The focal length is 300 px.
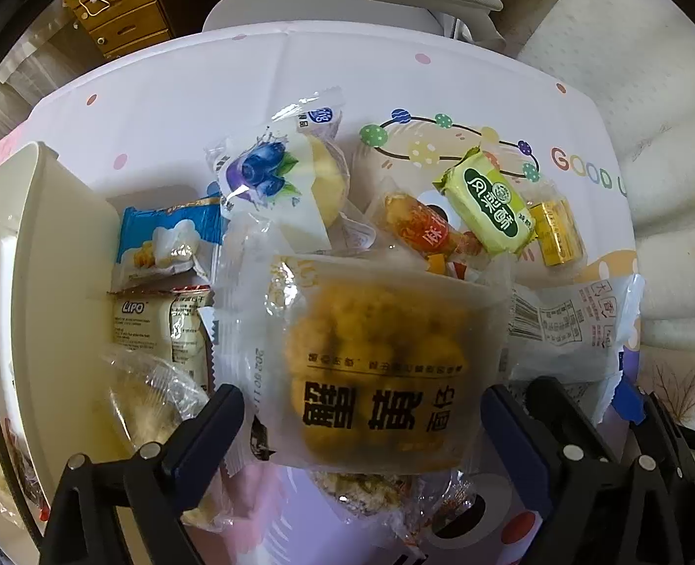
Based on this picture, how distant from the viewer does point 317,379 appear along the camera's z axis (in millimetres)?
90

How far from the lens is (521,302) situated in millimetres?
120

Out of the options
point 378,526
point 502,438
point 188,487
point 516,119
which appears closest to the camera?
point 188,487

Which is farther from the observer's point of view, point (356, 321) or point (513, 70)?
point (513, 70)

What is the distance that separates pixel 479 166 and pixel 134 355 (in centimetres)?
20.5

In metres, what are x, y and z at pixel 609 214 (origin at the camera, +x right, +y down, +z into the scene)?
(0.222, -0.064, 0.182)

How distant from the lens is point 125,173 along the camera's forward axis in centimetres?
15.7

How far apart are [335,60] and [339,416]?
0.728ft

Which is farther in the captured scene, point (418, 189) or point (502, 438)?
point (418, 189)

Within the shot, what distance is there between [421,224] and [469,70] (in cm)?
16.3

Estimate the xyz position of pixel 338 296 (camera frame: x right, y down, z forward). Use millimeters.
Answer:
(-3, 4, 91)

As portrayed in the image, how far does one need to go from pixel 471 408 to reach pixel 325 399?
5.6 centimetres

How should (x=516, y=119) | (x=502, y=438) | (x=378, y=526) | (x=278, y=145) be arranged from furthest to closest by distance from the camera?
(x=516, y=119), (x=378, y=526), (x=278, y=145), (x=502, y=438)

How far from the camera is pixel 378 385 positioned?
0.091 metres

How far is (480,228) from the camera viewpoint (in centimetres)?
15.2

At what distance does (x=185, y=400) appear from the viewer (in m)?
0.109

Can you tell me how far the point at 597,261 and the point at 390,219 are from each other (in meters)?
0.175

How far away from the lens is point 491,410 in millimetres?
93

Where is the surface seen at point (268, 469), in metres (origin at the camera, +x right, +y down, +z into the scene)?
(-0.046, 0.103, 0.142)

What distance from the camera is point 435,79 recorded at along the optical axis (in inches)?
7.10

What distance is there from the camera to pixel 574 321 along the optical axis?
0.108 metres

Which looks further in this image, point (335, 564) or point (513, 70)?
point (513, 70)

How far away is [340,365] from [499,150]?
0.594 feet
